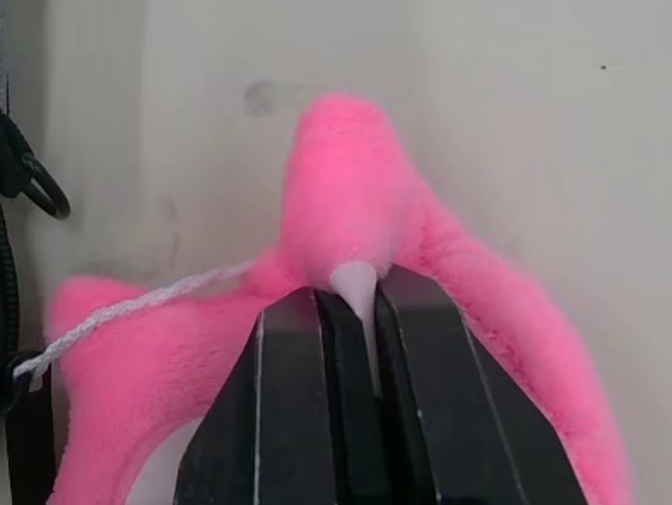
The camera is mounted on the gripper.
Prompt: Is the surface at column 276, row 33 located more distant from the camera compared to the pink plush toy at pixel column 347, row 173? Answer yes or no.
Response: yes

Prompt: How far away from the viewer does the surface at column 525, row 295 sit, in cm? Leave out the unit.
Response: 10.3

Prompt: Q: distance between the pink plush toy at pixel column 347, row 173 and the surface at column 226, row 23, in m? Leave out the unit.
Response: 0.080

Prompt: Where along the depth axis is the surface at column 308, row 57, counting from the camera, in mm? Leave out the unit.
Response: 155

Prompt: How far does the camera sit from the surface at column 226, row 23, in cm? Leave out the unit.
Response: 15.7

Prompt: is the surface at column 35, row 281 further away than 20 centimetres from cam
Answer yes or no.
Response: no

